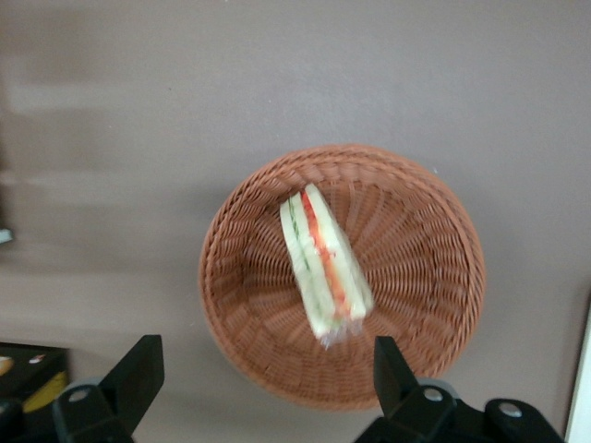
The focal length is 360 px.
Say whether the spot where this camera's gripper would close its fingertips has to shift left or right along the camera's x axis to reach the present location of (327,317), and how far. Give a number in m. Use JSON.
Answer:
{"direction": "right", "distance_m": 0.037}

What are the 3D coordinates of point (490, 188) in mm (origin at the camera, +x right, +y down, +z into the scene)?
(211, -41, 390)

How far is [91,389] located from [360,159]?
0.281m

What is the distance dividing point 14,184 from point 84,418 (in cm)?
44.9

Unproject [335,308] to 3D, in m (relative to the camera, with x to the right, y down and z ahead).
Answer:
(0.031, 0.069, 0.298)

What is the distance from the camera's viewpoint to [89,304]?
1.491 ft

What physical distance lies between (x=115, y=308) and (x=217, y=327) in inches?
6.17

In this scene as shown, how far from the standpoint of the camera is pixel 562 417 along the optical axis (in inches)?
17.43

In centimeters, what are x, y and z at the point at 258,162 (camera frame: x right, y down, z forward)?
(-4.5, -7.1, 40.1)

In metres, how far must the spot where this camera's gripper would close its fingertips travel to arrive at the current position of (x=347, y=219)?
0.246

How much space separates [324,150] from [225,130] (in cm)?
12.6

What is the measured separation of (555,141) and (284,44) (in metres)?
0.302

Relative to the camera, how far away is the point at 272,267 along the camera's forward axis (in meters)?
0.411

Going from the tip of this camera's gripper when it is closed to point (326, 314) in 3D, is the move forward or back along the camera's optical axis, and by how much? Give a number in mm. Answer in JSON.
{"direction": "forward", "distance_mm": 136}

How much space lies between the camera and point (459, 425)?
9.7cm

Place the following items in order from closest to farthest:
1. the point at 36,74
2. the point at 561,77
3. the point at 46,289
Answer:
the point at 561,77 → the point at 36,74 → the point at 46,289

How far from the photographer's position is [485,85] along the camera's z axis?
1.208ft

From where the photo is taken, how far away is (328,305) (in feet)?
0.987

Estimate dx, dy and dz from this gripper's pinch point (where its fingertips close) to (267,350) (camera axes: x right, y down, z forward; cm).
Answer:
(-2.4, 9.4, 25.9)

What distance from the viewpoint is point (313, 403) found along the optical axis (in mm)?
402

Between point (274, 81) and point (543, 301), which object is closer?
point (274, 81)

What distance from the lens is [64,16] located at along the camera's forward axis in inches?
15.04

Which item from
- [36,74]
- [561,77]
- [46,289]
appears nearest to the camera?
[561,77]

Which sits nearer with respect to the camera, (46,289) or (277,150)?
(277,150)

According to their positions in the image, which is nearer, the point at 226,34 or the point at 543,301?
the point at 226,34

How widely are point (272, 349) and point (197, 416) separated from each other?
162mm

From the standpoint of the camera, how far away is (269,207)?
0.398 m
